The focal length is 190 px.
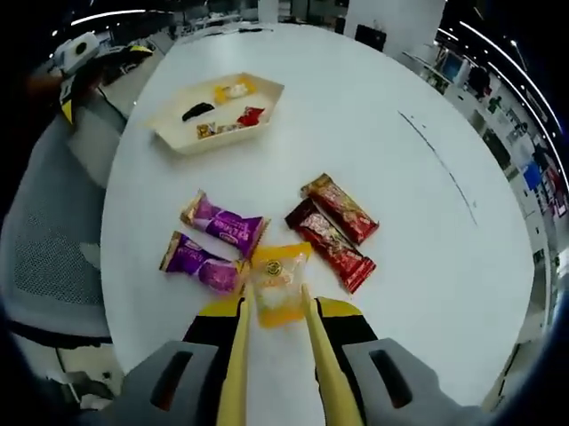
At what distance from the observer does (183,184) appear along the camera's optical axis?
0.651 feet

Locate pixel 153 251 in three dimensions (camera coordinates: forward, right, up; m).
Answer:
(0.163, -0.135, -0.037)

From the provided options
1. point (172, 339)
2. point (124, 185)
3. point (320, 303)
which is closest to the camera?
point (320, 303)

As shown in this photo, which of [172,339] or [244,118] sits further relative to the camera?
[244,118]

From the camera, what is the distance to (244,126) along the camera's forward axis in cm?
23.1

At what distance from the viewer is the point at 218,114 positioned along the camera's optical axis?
248 mm

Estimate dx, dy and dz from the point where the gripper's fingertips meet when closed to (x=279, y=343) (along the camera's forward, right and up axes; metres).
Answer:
(0.009, -0.013, -0.055)

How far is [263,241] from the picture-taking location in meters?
0.175

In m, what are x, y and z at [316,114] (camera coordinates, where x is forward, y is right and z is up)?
(0.267, 0.057, 0.166)

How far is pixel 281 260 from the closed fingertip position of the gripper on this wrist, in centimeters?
3.4

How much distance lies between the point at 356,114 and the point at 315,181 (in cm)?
19.2

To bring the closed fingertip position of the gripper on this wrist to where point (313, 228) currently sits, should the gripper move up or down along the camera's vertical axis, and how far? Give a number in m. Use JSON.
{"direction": "up", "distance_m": 0.045}

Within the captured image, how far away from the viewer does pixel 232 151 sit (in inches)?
8.72

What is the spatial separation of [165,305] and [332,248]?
0.168 metres

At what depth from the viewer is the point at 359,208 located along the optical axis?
0.180 m

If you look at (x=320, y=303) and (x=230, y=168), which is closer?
(x=320, y=303)

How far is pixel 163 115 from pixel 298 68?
1.097ft

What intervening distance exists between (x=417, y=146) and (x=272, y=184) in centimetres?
28.1

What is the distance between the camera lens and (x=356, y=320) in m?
0.075

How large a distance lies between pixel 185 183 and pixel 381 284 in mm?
243

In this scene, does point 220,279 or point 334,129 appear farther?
point 334,129

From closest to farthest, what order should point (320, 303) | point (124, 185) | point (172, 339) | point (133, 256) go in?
point (320, 303), point (172, 339), point (133, 256), point (124, 185)

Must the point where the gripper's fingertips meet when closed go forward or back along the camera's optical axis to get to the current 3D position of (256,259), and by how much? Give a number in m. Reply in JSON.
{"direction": "forward", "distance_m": 0.023}

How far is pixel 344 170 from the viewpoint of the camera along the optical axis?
0.715ft

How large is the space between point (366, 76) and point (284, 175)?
18.41 inches

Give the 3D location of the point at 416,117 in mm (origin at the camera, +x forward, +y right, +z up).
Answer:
(314, 321, 237)

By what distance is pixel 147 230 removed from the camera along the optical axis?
172 mm
